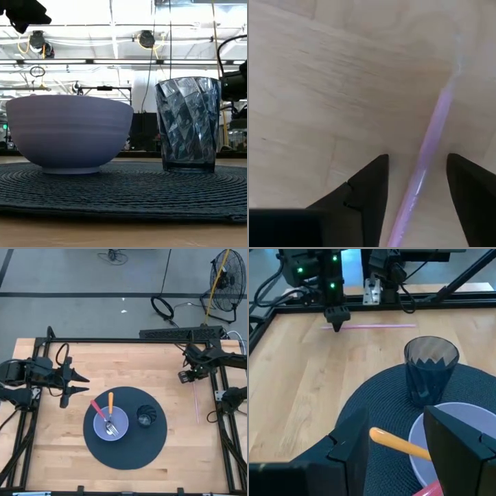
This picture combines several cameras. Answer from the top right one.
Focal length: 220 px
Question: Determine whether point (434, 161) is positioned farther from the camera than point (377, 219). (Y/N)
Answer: Y

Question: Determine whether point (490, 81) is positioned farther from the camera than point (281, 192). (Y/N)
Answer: N

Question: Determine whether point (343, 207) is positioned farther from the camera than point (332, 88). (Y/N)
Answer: N

